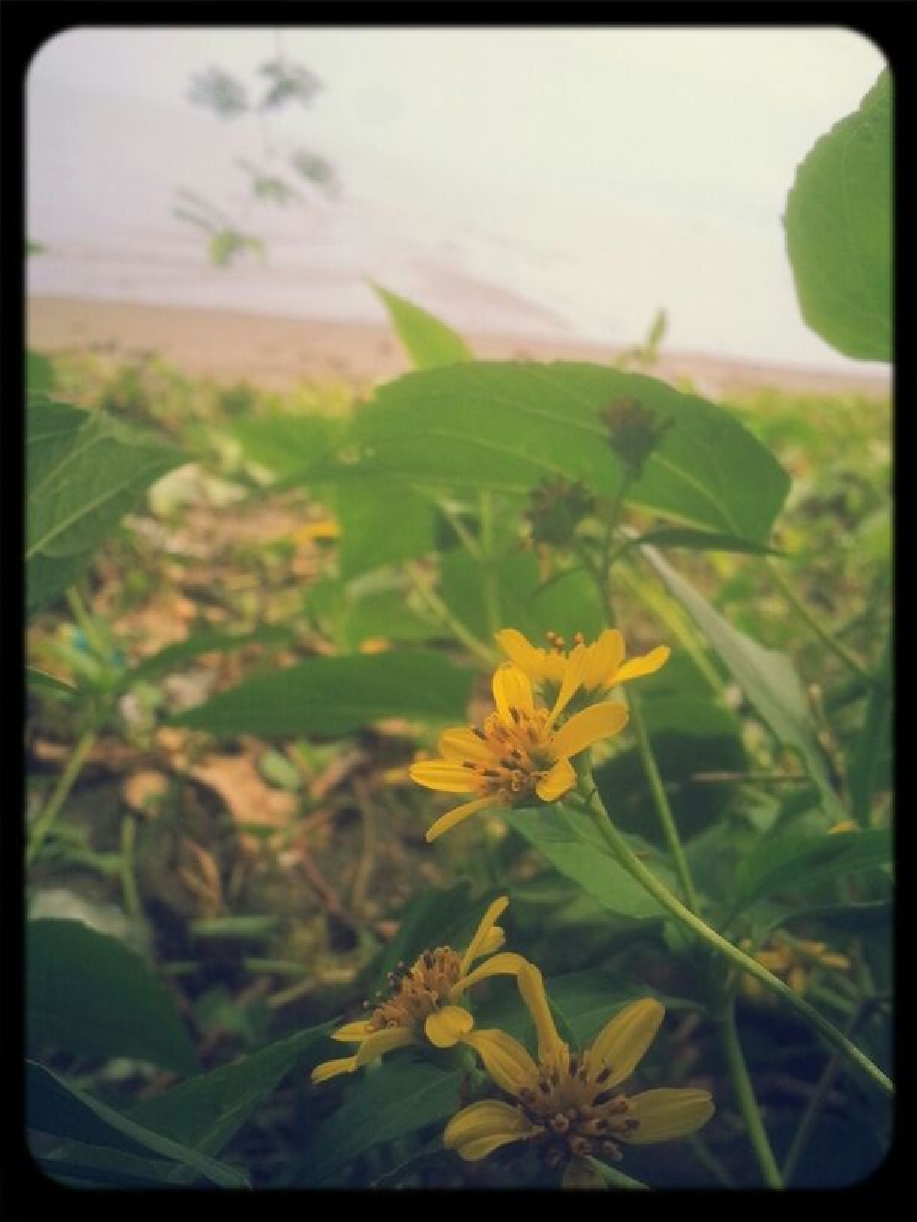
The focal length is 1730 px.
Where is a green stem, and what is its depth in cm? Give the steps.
Location: (727, 945)
Opposite edges: (568, 798), (892, 1092)
Apparent span = √((892 - 568)² + (1092 - 798)²) = 438 px
Real span ≈ 4.9 cm
Distance from the camera = focal length · real span / apparent span = 1730 · 4.9 / 438 = 19.4 cm
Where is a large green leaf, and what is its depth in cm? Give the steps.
Location: (568, 442)
Opposite edges: (361, 411), (784, 473)
Apparent span = √((784 - 361)² + (473 - 411)²) = 428 px
Real span ≈ 6.1 cm
Distance from the camera = focal length · real span / apparent span = 1730 · 6.1 / 428 = 24.7 cm
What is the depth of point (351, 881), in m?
0.310
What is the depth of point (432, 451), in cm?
25.6
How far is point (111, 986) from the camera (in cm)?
24.3
